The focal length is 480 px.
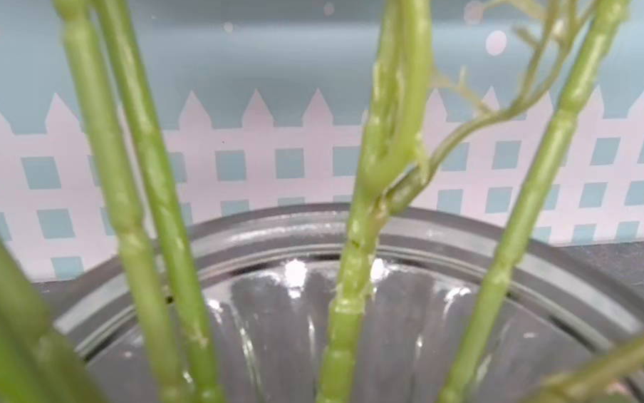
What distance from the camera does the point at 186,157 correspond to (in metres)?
0.50

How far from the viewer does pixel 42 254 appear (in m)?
0.51

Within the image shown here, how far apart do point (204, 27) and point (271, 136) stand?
4.25 inches

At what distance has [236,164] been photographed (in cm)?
50.5

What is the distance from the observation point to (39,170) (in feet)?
1.59

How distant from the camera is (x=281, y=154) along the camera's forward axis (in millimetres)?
508

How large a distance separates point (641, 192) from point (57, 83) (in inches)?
25.54

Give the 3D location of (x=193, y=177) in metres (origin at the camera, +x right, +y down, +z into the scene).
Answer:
(-0.131, -0.019, 0.504)

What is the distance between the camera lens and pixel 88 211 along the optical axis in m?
0.50

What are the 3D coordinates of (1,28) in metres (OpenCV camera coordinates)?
(-0.272, -0.133, 0.442)

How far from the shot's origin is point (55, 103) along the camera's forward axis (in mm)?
466

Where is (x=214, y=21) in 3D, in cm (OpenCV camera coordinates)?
(-9.5, -14.7, 46.0)

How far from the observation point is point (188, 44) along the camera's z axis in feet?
1.52

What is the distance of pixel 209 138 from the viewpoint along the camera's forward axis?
493 millimetres
